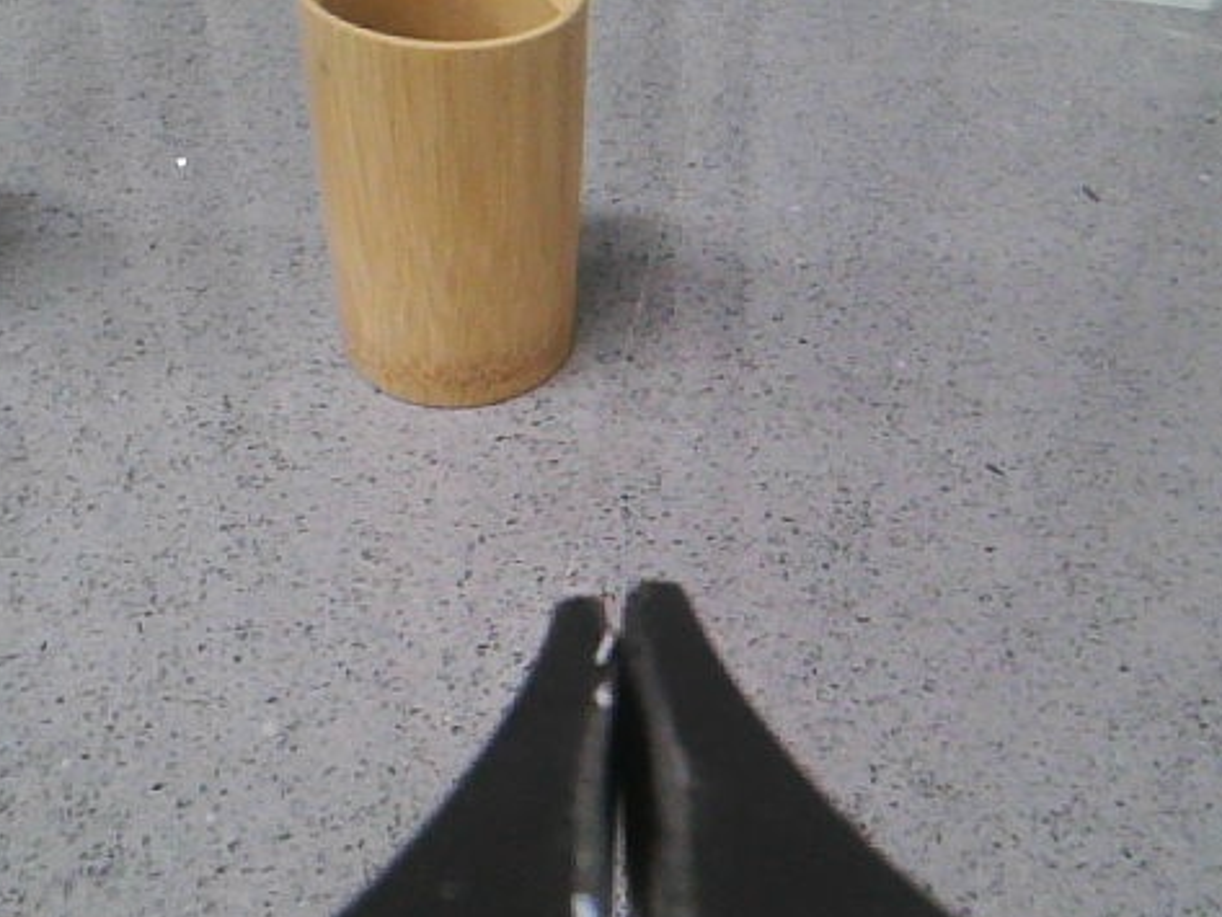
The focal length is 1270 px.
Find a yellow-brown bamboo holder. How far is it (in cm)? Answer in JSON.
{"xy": [445, 21], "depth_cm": 39.6}
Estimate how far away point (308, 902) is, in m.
0.29
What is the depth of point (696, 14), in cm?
62.3
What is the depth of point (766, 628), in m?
0.35
